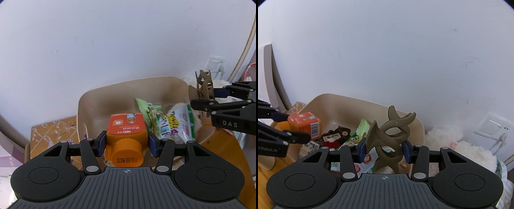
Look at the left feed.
Quick one: the orange bottle at 126,133 nearer the lens than the surface at 142,51? True or false?

True

Estimate how far from the lens the surface at 199,162 is. Measure in inches. Just the number.

2.4

What's the depth to the surface at 80,74? Measure in inches. Just the number.

10.5

The surface at 91,21 is less than 10 inches from camera, true? True or false?

True

I want to know how far the surface at 142,51 is from the orange bottle at 126,133. Measure in inches. Just the number.

7.5

Is the separation between the surface at 141,29 and the camera under 20 inches? True or false?

True

Does the surface at 78,13 sit beyond the 11 inches mark from the camera? True or false?

False

